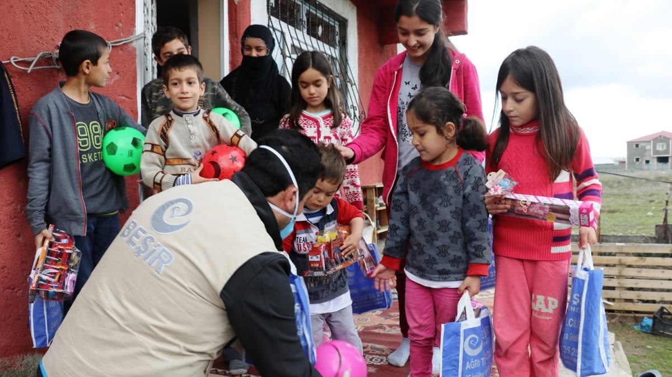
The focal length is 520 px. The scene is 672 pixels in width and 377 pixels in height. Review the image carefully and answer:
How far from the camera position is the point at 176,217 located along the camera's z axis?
1446 millimetres

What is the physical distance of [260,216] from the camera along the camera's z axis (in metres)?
1.57

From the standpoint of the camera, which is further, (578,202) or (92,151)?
(92,151)

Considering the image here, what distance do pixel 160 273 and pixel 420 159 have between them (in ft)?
5.06

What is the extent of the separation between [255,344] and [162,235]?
389 mm

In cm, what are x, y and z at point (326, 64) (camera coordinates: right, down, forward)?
(-6, -75, 311)

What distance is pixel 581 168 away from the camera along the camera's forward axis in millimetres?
2381

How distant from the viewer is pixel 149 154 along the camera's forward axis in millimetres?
2756

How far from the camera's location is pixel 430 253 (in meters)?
2.44

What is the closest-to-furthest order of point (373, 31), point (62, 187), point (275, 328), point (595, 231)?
point (275, 328) < point (595, 231) < point (62, 187) < point (373, 31)

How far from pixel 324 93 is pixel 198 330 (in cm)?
198

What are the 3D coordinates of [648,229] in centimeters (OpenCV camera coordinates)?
(973, 126, 1606)

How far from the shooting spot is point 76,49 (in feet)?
9.04

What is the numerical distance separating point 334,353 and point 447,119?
3.82 feet

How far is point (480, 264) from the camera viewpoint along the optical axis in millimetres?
2340

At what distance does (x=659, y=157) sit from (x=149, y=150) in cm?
6604

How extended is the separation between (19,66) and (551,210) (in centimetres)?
274

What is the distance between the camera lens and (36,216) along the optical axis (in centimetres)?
262

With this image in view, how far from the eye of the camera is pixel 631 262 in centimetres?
648

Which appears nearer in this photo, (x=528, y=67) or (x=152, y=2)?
(x=528, y=67)

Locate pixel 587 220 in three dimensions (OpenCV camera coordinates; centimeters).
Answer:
(106, 13, 218)

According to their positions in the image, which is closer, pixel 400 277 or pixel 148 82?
pixel 400 277

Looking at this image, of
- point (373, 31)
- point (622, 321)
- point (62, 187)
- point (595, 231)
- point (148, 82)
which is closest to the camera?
point (595, 231)
